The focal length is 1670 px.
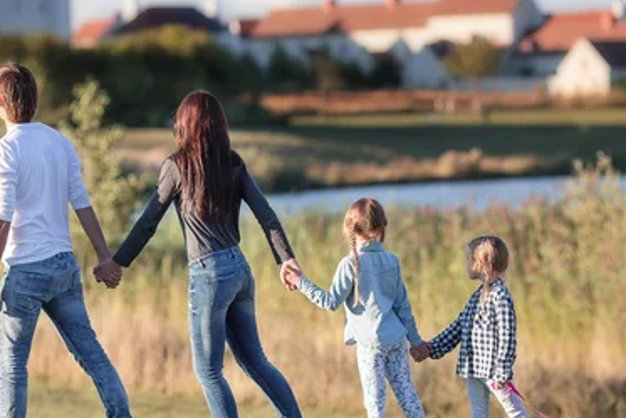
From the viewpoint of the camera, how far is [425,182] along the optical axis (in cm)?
5451

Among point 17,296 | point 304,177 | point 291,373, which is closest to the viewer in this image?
point 17,296

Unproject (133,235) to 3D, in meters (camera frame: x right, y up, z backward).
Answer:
(-0.93, -0.14, -8.68)

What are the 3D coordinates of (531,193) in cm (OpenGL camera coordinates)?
(312, 22, -2384)

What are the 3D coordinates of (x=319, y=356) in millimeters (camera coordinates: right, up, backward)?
(65, -1433, -16165)

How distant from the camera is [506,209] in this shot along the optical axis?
23.0 metres

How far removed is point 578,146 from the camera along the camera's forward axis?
65.7 m

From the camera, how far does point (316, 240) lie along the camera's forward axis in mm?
23155

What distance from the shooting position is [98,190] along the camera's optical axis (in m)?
21.8

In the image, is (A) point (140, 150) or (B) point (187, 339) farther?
(A) point (140, 150)

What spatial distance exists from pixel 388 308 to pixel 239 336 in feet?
2.59

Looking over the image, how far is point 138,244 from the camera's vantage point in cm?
872

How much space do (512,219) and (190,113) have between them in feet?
46.4

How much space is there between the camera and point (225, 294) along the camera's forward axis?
845 centimetres

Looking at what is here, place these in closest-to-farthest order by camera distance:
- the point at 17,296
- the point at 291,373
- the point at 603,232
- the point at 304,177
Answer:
the point at 17,296 → the point at 291,373 → the point at 603,232 → the point at 304,177

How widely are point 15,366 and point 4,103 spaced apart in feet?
4.38

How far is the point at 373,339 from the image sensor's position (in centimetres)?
864

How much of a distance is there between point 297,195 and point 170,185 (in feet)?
121

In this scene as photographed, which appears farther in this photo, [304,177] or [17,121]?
[304,177]

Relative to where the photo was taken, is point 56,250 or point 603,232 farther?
point 603,232

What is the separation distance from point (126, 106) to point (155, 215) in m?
63.7

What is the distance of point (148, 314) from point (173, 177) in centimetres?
979

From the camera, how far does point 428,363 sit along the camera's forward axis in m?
15.6
